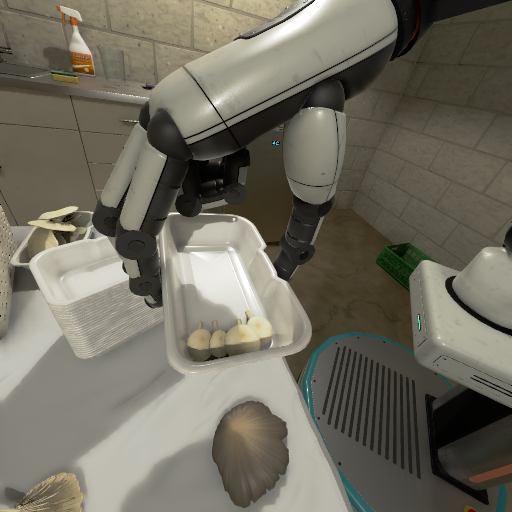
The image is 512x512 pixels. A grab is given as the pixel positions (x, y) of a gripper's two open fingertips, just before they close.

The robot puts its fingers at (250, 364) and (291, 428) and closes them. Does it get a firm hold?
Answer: No

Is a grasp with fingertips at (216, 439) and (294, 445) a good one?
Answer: No

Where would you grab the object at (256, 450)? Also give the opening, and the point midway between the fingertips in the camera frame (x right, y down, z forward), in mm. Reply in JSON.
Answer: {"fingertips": [[233, 406], [269, 499]], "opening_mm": 90, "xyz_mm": [-7, 212, 265]}

